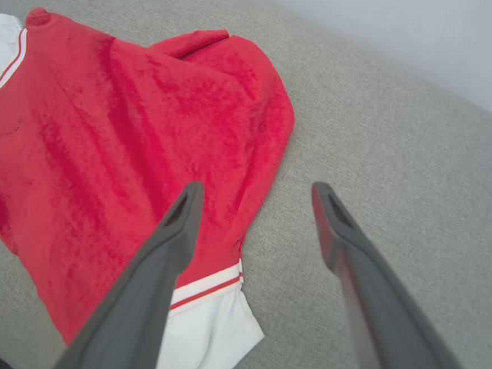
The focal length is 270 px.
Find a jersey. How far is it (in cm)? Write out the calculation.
Location: (109, 143)
Edges: (65, 342), (102, 32)
Size in pixels = √((102 - 65)² + (342 - 32)²) = 312 px
True size ≈ 29.0 cm
Depth = focal length × true size / size in pixels = 270 × 29.0 / 312 = 25.1 cm
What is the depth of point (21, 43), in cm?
29.8
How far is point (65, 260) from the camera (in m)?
0.22
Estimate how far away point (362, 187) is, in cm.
28.7
